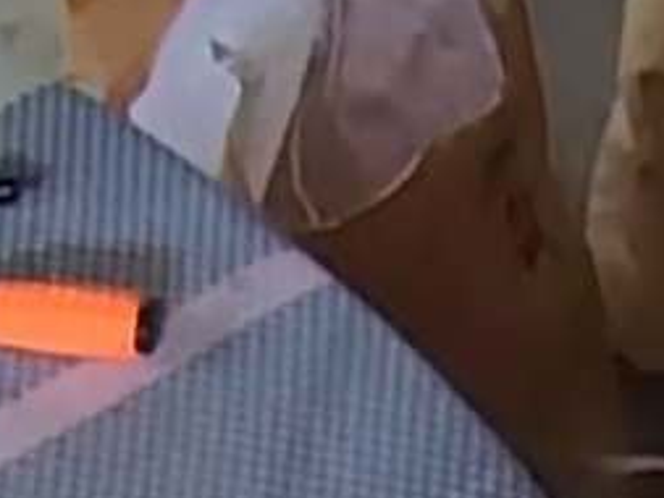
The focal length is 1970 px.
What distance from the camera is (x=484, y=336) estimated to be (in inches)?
41.47

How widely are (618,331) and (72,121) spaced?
912 millimetres

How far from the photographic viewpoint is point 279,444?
2.019 ft

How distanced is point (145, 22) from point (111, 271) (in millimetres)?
626

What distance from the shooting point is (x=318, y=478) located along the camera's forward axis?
610 mm

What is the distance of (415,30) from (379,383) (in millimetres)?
572

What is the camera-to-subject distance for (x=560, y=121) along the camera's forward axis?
1653 millimetres

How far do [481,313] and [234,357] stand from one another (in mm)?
422

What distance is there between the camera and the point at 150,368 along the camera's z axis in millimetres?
629

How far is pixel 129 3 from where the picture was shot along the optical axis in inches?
49.13

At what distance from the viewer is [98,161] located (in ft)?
2.218

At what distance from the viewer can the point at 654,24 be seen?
1.447 metres

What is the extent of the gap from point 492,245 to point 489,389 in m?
0.102

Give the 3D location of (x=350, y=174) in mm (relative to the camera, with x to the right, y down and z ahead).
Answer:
(10, -42, 1117)

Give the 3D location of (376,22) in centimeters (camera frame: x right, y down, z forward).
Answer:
(2.6, -13.5, 116.7)

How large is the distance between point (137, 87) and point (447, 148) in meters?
0.496

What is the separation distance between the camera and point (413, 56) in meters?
1.192

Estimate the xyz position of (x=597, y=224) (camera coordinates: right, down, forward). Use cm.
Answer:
(21.1, -2.0, 157.9)
